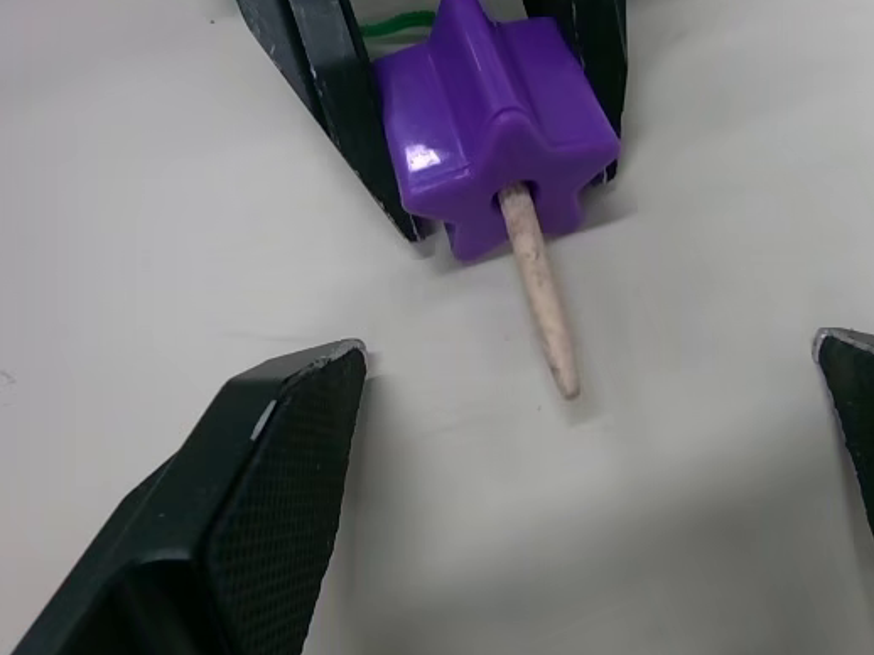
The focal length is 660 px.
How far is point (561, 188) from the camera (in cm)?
10.0
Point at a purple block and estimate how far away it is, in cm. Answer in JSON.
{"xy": [490, 103], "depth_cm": 8.8}
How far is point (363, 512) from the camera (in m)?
0.097
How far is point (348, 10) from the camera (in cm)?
9.6
